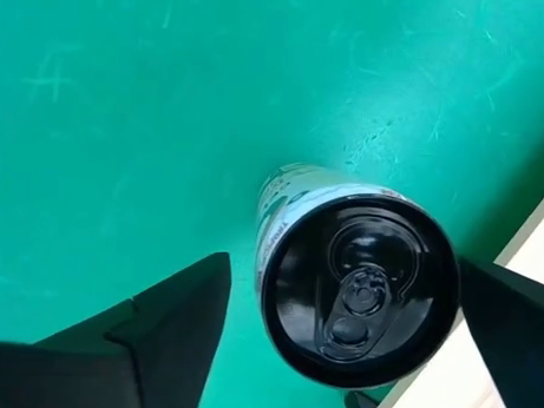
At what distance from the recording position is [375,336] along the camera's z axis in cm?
10.5

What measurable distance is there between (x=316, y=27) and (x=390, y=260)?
18.2cm

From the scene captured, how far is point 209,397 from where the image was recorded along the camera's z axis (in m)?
0.27

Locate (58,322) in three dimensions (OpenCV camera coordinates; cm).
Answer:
(-13.4, 7.5, 25.2)

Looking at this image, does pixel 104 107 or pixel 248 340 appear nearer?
pixel 104 107

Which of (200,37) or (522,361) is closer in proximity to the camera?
(522,361)

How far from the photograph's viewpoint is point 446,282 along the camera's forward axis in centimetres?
10.2

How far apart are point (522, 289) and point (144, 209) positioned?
8.47 inches

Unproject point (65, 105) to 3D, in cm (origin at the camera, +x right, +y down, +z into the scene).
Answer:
(-11.9, -5.7, 23.3)

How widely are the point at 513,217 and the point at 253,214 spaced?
19.0cm

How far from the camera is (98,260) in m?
0.25

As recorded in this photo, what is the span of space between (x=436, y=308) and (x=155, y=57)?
208 millimetres

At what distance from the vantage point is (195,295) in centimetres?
8.2

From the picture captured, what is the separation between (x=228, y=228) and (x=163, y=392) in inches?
7.14

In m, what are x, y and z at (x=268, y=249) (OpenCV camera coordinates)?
(-0.001, 0.013, 0.107)

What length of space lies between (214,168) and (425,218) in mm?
166

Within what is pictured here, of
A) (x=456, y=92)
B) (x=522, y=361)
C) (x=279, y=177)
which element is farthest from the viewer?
(x=456, y=92)

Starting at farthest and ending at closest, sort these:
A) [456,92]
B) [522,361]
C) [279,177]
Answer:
[456,92]
[279,177]
[522,361]

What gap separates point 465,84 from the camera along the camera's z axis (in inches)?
9.62

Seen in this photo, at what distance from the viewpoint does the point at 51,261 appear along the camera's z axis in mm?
246

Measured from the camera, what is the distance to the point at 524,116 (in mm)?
250

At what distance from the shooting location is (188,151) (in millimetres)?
242

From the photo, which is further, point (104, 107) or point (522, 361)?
point (104, 107)
